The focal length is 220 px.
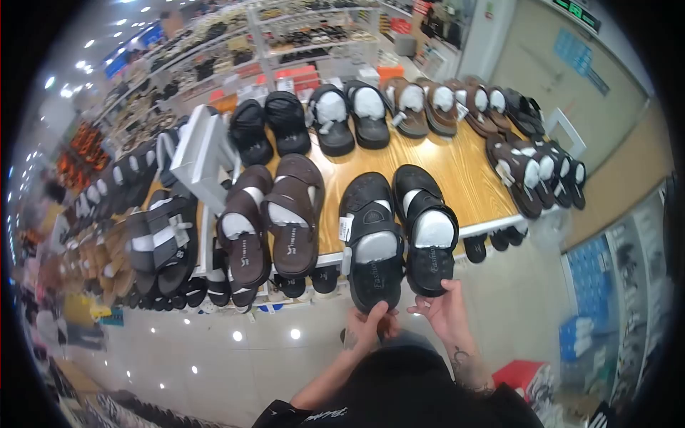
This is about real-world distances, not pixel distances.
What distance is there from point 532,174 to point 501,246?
46.3 centimetres

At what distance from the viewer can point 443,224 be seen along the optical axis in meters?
0.334

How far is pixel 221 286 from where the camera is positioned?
67.2cm

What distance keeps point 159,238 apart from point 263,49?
6.341 ft

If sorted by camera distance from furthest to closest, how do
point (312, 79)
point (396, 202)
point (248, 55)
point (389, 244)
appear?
point (312, 79)
point (248, 55)
point (396, 202)
point (389, 244)

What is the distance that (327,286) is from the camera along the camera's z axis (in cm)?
75.0

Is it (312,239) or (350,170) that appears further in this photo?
(350,170)

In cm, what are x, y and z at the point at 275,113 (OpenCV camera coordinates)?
(-18.2, -30.4, 51.8)

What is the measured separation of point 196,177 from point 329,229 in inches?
11.26

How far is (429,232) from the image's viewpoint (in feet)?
1.126

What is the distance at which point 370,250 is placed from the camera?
0.341 metres

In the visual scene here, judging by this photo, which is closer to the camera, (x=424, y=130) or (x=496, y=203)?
(x=496, y=203)

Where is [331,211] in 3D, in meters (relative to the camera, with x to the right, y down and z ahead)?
(-0.024, -0.032, 0.454)

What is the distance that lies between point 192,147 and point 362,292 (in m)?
0.432

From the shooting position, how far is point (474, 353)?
304 millimetres

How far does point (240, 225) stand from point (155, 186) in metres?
0.368

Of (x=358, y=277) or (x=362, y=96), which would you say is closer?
(x=358, y=277)

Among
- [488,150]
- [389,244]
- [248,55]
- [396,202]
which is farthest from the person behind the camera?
[248,55]

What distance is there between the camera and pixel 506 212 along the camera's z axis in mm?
439

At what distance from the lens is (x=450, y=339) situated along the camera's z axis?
12.84 inches

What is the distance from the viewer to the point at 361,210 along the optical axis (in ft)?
1.231

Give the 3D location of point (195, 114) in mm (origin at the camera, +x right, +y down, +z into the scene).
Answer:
(-320, -243, 352)

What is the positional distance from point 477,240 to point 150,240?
1045 mm
